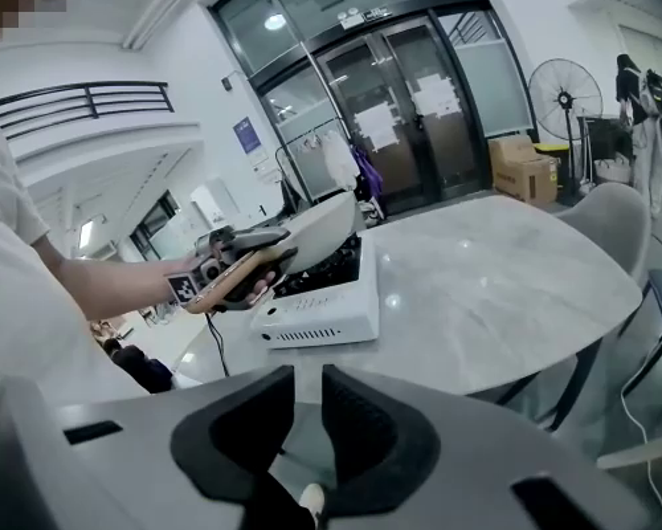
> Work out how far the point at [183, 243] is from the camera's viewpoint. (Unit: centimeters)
324.6 cm
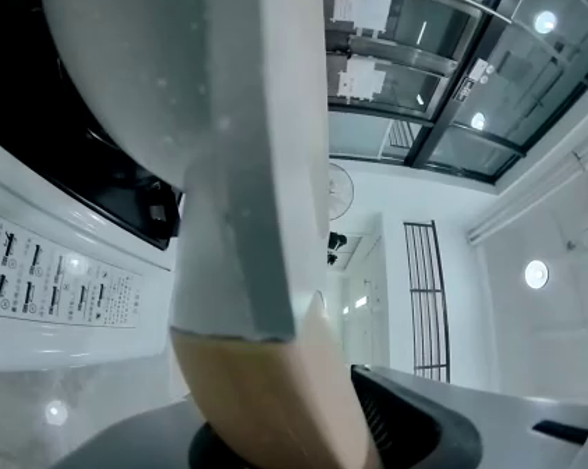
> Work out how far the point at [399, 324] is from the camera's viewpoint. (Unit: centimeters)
323.8 cm
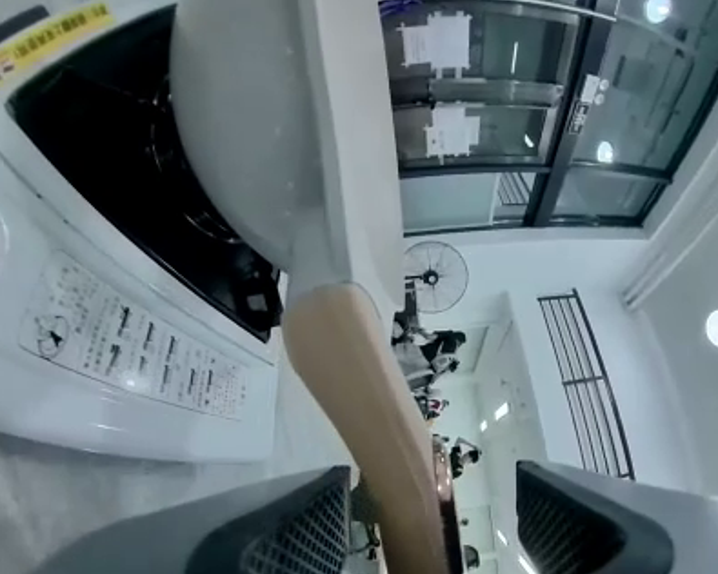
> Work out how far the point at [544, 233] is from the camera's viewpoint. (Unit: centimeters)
312.2 cm
